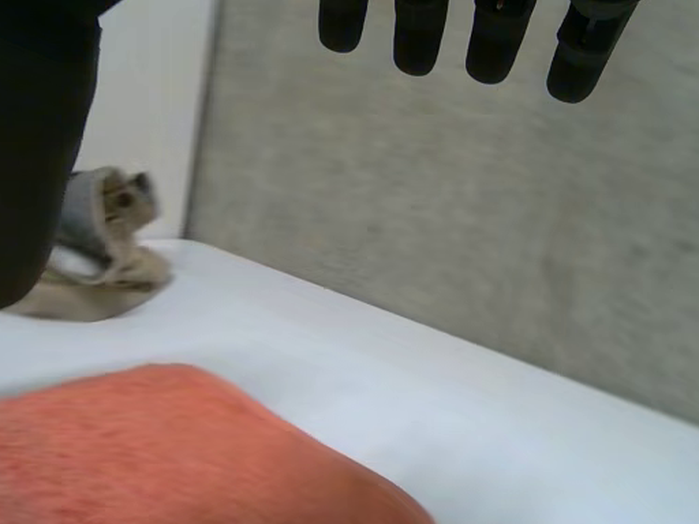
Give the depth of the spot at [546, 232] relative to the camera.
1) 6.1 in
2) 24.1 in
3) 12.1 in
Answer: 2
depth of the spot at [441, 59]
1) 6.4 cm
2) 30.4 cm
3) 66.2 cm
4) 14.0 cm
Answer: 3
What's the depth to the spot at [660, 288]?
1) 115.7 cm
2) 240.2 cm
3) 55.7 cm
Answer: 3
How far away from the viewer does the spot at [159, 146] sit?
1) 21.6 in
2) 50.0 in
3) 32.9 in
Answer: 3
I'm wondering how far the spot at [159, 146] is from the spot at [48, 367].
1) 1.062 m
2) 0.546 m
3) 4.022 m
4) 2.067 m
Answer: 2
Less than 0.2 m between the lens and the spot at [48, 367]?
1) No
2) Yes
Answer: 1
